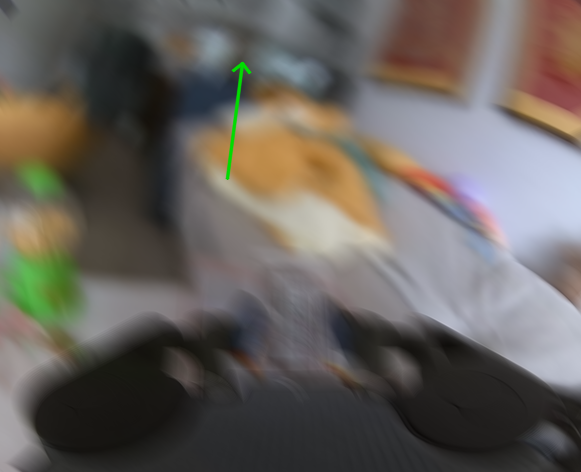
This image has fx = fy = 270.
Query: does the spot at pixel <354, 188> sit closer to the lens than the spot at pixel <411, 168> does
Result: yes
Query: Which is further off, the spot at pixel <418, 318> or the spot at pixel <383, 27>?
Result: The spot at pixel <383, 27>, by depth.
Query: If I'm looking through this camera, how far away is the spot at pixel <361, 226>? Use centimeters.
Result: It's about 86.6cm away.
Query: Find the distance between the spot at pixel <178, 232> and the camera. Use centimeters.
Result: 112.3cm from the camera.
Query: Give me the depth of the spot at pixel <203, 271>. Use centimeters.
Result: Roughly 29.9cm.
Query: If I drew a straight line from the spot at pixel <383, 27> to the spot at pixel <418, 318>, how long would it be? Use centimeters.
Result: It's about 178.2cm.
